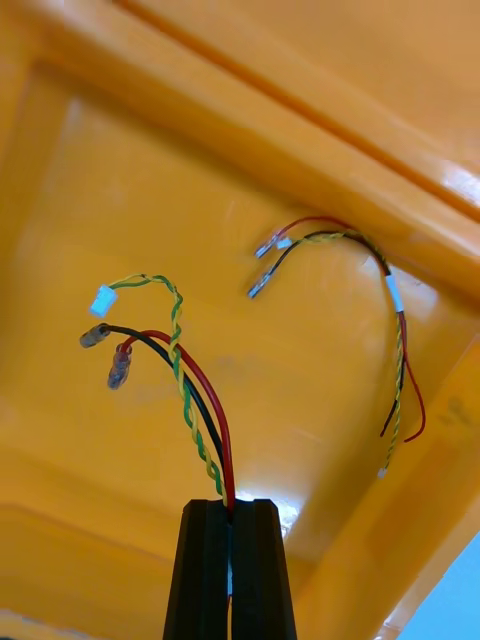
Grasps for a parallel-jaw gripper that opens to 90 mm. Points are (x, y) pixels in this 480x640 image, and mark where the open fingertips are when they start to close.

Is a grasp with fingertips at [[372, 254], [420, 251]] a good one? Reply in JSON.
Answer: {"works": false, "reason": "slips"}

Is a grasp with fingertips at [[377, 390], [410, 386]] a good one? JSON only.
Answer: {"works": true}

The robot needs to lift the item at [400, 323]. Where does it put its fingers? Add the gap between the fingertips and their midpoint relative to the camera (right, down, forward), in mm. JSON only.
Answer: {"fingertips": [[376, 383], [420, 377]], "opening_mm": 29, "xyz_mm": [109, 40, 256]}

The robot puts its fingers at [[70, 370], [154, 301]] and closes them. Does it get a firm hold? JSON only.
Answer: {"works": false, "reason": "slips"}

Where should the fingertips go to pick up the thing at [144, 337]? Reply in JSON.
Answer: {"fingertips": [[108, 361], [232, 344]]}

